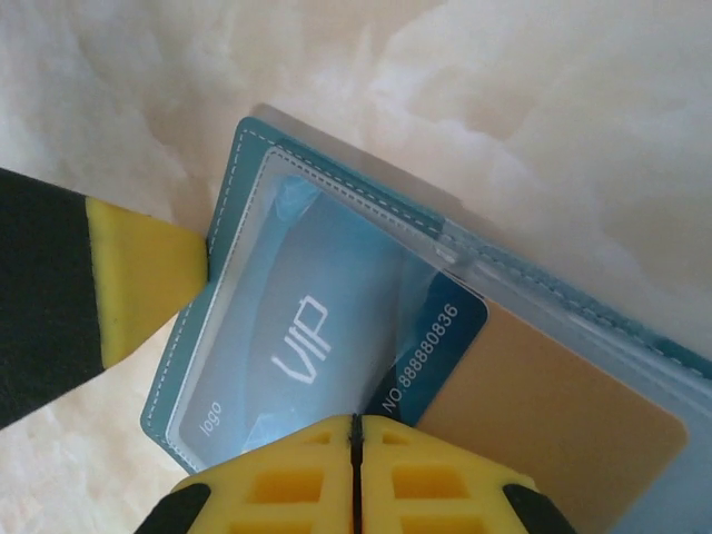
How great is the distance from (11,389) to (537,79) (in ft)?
0.366

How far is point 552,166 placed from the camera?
8.2cm

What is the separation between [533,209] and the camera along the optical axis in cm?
8.5

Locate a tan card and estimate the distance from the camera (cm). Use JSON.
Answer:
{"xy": [545, 417], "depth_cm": 7.8}

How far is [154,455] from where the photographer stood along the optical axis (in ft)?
0.484

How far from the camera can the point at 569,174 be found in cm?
8.1

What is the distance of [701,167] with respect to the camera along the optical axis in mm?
72

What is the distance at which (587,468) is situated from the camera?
0.076 m

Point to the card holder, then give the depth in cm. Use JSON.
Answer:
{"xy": [236, 178], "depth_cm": 11.2}

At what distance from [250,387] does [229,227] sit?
0.042 meters

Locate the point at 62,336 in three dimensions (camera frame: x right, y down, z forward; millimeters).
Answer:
(-56, 12, 82)

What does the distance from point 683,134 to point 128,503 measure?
0.194 meters

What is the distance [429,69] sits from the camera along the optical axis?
9.1cm

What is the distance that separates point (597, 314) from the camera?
81 millimetres

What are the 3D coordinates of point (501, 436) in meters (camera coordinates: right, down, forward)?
(0.027, 0.031, 0.081)

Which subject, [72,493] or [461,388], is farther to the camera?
[72,493]

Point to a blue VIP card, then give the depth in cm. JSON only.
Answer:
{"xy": [292, 347], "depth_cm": 10.4}

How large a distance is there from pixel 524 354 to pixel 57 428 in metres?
0.185

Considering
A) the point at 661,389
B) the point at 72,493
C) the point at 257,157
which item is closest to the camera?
the point at 661,389

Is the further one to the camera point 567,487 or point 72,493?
point 72,493
